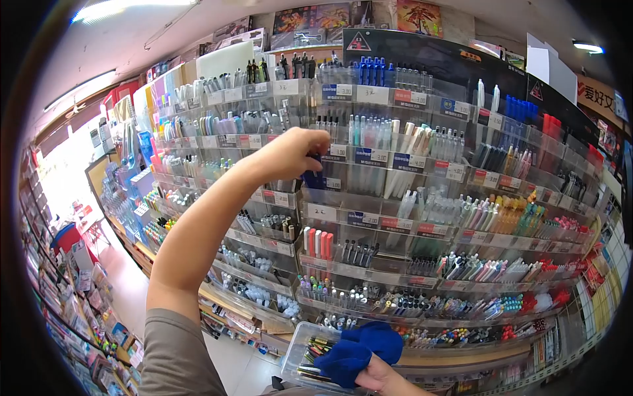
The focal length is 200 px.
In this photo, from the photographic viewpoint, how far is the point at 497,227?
0.908 ft

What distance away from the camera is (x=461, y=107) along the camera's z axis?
0.879ft

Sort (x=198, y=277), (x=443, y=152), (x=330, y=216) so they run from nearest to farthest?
1. (x=198, y=277)
2. (x=443, y=152)
3. (x=330, y=216)

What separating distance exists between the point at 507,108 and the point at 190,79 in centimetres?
83.5

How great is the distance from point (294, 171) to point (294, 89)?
0.18m

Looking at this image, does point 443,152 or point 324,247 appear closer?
point 443,152

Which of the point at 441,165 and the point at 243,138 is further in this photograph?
the point at 243,138

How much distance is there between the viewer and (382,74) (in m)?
0.29

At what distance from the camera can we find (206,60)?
40.6 centimetres

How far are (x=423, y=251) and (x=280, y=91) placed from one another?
437 millimetres

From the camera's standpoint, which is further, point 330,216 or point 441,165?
point 330,216

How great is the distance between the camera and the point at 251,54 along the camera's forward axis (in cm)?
39.3

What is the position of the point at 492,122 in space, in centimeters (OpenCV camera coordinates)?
(29.4, -13.6, 25.8)

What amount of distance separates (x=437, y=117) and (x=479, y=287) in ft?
1.20

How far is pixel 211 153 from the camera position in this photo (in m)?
0.46

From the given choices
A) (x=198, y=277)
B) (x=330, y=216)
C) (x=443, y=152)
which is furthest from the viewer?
(x=330, y=216)

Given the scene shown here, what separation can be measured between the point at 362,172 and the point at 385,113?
12.1 centimetres

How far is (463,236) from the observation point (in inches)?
12.13

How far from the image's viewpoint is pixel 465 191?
31.9cm

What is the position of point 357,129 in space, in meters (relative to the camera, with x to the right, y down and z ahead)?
(0.046, -0.112, 0.318)

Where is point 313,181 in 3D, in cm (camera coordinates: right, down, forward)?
(-2.6, -3.0, 35.1)

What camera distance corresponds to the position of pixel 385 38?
280 millimetres

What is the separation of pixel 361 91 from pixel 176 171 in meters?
0.53
